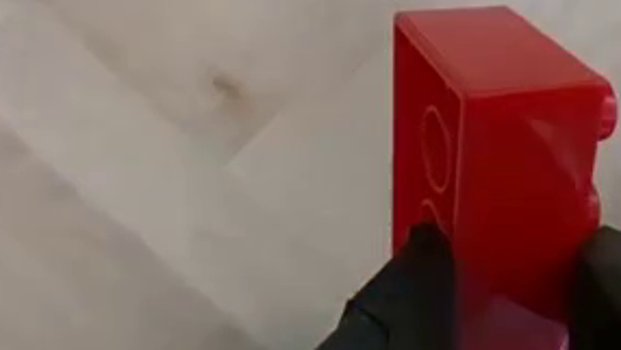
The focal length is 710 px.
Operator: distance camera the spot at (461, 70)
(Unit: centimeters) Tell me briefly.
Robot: The camera sees the spot at (461, 70) at a depth of 9.1 centimeters.
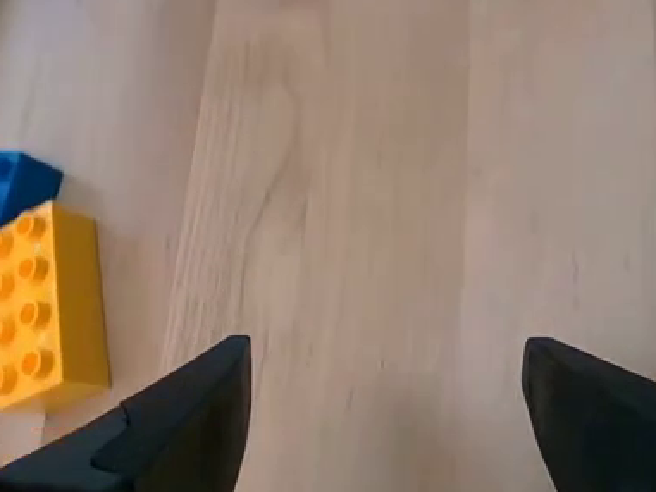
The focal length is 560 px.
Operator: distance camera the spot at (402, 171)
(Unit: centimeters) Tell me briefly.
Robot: The camera sees the spot at (402, 171) at a depth of 15.7 centimeters.
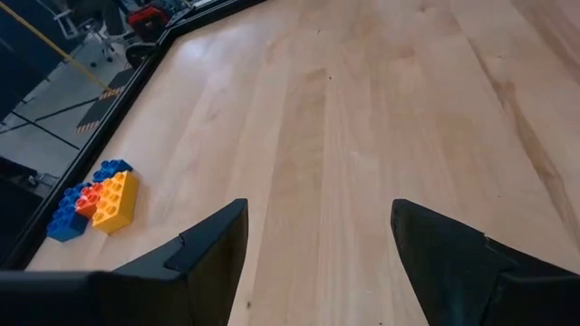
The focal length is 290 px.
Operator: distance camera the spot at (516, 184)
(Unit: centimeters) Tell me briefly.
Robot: The camera sees the spot at (516, 184) at a depth of 17.9 centimeters.
